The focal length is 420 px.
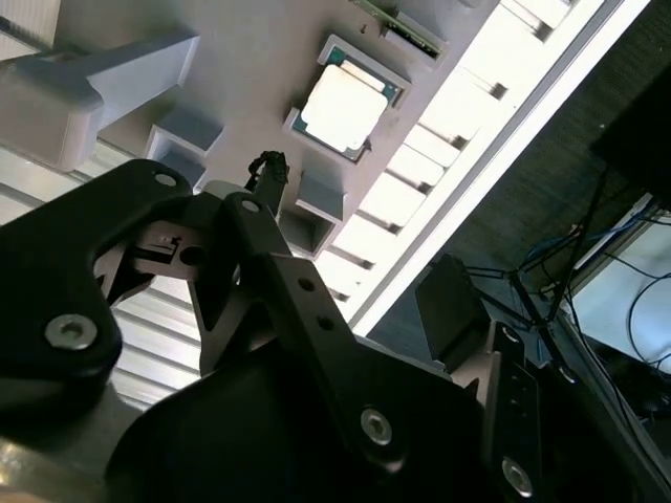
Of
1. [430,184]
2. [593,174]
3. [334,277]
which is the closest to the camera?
[430,184]

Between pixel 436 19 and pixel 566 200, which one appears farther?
pixel 566 200

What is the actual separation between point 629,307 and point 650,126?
22.60 inches

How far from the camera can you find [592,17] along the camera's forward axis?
0.24 metres

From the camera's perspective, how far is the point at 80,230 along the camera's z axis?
79 millimetres

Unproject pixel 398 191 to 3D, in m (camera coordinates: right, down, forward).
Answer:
(0.048, -0.042, 0.306)

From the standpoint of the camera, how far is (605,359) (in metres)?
1.55

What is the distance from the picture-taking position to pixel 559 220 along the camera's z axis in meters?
1.27

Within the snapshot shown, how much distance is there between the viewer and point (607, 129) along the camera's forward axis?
1110mm

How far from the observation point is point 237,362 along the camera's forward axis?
0.250 feet

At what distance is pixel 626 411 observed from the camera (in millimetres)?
972

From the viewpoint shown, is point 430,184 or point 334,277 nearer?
point 430,184

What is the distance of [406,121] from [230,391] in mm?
237

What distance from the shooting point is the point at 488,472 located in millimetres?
68

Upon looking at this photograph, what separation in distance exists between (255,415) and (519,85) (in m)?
0.27

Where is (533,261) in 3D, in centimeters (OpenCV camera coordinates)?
(58.3, 3.9, 121.2)

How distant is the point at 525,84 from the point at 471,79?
0.117ft

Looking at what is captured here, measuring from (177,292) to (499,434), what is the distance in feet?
1.09

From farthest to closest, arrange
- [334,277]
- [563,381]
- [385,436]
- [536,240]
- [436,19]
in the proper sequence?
[536,240]
[334,277]
[436,19]
[563,381]
[385,436]

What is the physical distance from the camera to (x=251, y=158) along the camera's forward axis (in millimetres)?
288

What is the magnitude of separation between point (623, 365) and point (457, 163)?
170.9 centimetres

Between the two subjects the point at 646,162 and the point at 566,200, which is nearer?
the point at 646,162

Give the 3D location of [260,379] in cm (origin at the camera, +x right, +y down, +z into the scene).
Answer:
(-1.3, 2.3, 7.2)
